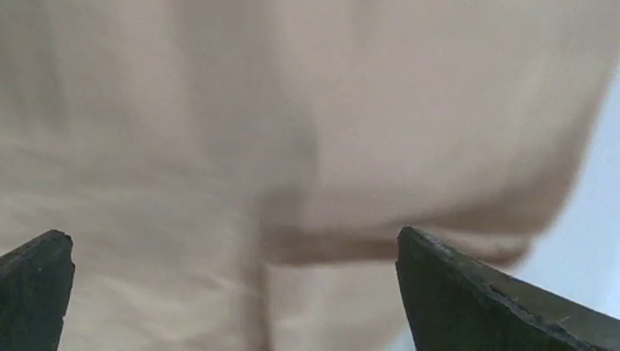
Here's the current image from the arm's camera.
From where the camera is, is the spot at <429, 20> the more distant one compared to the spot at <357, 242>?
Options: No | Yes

No

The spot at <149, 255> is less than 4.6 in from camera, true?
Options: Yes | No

No

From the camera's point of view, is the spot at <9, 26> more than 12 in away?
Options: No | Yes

No

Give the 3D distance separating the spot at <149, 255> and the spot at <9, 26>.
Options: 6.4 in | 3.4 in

3.4 in

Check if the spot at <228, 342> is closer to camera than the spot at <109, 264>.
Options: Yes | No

No

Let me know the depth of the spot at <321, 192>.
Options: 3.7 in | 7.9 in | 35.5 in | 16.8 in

7.9 in

